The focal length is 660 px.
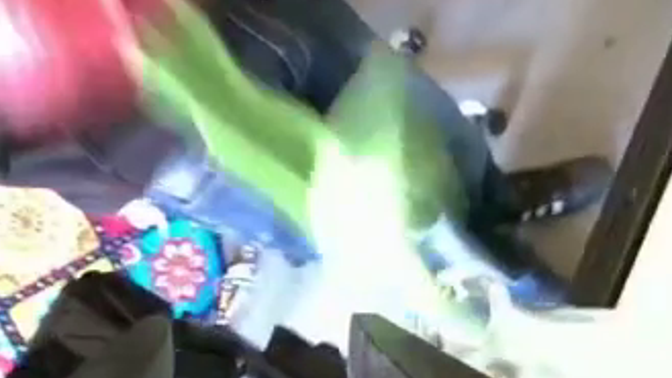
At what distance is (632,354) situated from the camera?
1.039ft

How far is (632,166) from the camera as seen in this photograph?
35.4cm

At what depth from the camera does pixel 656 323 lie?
0.315 metres

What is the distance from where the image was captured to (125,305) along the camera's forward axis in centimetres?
40.8

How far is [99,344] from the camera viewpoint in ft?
1.262

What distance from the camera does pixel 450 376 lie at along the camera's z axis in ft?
0.271

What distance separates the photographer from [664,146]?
1.143 feet
